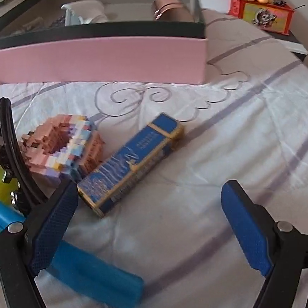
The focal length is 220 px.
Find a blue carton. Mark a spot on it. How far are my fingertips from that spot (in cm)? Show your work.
Where the fingertips would meet: pixel (149, 186), depth ≈ 12.9 cm
Blue carton: pixel (131, 163), depth ≈ 12.6 cm
Ahead = object depth − fingertip depth = 12.6 − 12.9 = -0.3 cm
Right of the fingertips ≈ -1.1 cm
Down from the fingertips ≈ -1.5 cm
Total distance = √(ahead² + right² + down²) = √((-0.3)² + (-1.1)² + (-1.5)²) = 1.9 cm
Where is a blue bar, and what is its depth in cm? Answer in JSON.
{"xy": [88, 273], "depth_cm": 8.0}
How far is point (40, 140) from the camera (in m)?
0.128
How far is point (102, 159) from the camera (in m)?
0.143
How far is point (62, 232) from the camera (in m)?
0.087
